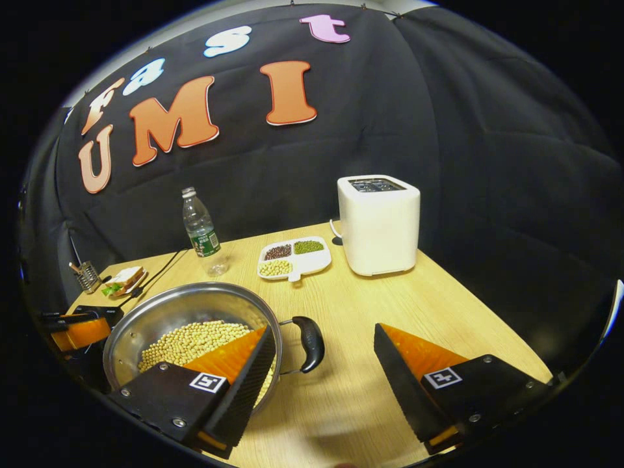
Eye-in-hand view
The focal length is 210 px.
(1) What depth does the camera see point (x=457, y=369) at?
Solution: ~56 millimeters
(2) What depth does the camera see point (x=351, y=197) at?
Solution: ~282 millimeters
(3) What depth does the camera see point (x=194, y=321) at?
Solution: ~255 millimeters
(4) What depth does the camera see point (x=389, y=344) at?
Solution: ~105 millimeters
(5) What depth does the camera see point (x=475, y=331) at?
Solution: ~180 millimeters
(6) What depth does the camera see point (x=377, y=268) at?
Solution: ~312 millimeters
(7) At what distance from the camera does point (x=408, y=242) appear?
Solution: ~286 millimeters
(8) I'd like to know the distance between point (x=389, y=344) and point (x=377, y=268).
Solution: ~215 millimeters
